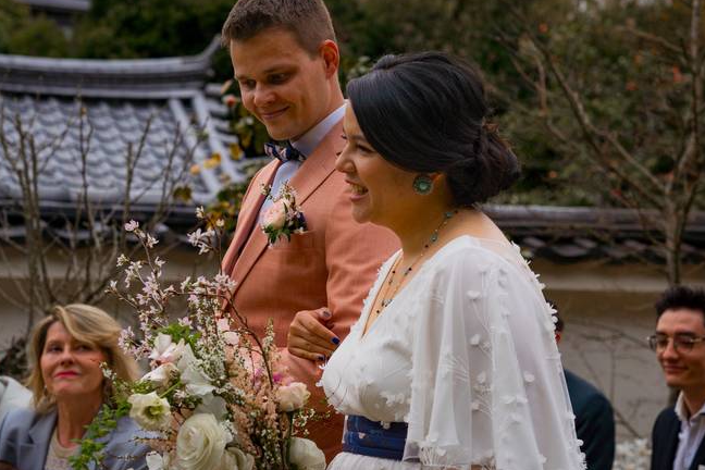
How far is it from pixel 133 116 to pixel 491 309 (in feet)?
28.8

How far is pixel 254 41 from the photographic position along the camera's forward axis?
3.15 m

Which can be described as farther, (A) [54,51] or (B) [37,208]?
(A) [54,51]

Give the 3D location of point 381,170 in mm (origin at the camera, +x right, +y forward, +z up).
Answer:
(59, 2600, 131)

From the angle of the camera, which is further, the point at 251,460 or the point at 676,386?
the point at 676,386

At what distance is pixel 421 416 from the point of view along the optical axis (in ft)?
7.97

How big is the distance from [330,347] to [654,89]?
5364 mm

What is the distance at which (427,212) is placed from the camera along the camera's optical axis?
267 cm

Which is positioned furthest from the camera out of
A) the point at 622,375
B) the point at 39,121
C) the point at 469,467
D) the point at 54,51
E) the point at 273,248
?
the point at 54,51

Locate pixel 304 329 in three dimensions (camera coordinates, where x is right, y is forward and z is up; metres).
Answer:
(-0.11, 2.90, -0.21)

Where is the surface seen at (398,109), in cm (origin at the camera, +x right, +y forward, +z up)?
(9, 256, 25)

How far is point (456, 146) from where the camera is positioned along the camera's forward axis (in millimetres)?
2588

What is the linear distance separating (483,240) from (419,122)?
0.88 feet

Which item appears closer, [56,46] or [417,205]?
[417,205]

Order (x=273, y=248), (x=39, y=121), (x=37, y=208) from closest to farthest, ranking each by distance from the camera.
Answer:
(x=273, y=248)
(x=37, y=208)
(x=39, y=121)

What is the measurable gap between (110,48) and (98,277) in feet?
39.0

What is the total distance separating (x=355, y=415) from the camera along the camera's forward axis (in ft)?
8.78

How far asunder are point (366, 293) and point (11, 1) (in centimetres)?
1980

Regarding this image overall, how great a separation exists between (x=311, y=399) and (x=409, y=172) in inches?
26.9

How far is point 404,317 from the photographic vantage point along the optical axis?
2.54 m

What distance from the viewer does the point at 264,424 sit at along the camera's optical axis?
2581 millimetres

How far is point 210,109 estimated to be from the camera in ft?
34.9

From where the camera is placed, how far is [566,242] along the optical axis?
845 cm
